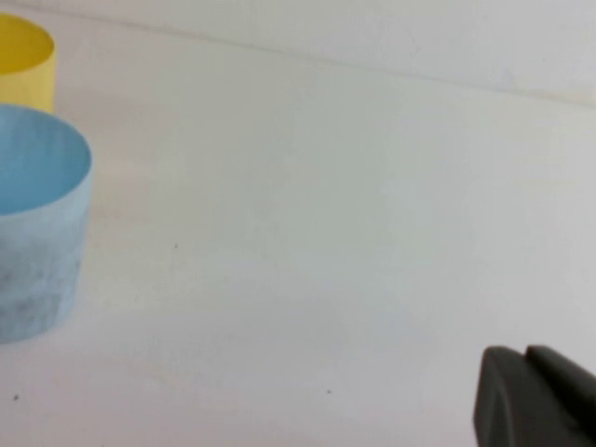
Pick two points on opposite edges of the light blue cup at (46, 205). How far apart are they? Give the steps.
True size ≈ 9.9 cm
Edge pixels: (46, 113), (46, 331)
Size in the image = 331 - 113 = 218 px
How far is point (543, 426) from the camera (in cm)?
8.3
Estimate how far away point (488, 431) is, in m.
0.11
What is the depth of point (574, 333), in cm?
36.3
